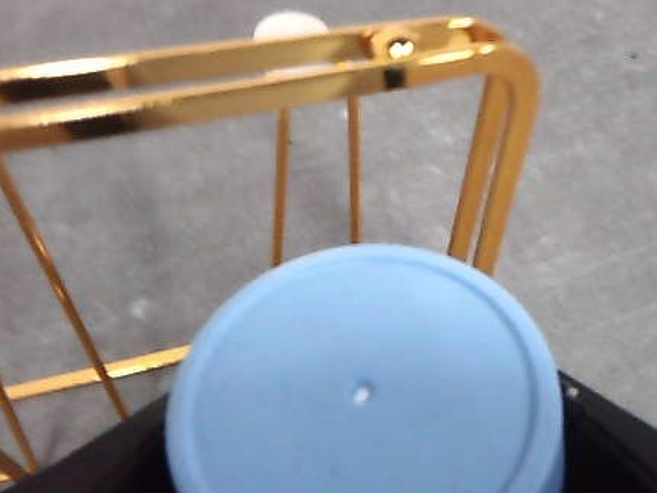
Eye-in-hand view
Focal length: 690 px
> The point at (363, 411) is less than 0.05 meters from camera, true? Format: JSON
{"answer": false}
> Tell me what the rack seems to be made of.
Shiny metal
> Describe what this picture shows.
A round light blue object with a small mark at its center is in front of a shiny gold-coloured wire rack on a grey surface.
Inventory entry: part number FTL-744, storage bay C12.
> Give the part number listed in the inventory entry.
FTL-744
> depth from camera for point (605, 17)
Use metres. Format: JSON
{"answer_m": 0.479}
> Which is the closer of the two, the rack bar at (184, 72) or point (362, 150)? Format: JSON
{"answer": "rack bar at (184, 72)"}
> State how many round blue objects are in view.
One
> Please give distance of the rack bar at (184, 72) from the point at (363, 411). Use metres. Format: JSON
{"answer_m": 0.068}
